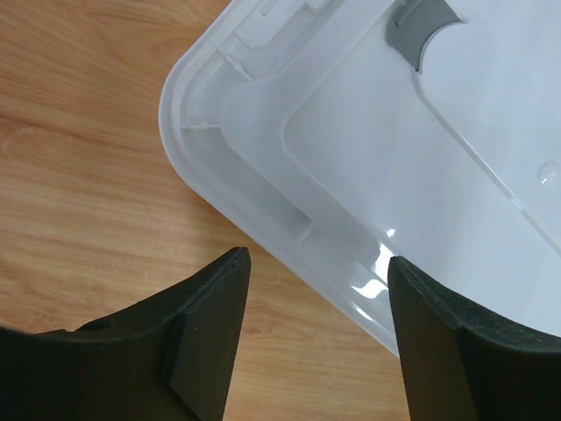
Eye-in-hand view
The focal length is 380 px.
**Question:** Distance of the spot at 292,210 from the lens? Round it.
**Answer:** Maybe 16 centimetres.

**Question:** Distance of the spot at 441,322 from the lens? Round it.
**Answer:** Maybe 8 centimetres.

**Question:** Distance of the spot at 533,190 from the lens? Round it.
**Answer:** Maybe 17 centimetres.

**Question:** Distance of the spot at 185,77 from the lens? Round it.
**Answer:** Maybe 14 centimetres.

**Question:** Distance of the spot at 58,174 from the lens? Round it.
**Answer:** Maybe 16 centimetres.

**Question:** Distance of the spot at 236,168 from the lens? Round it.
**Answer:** Maybe 15 centimetres.

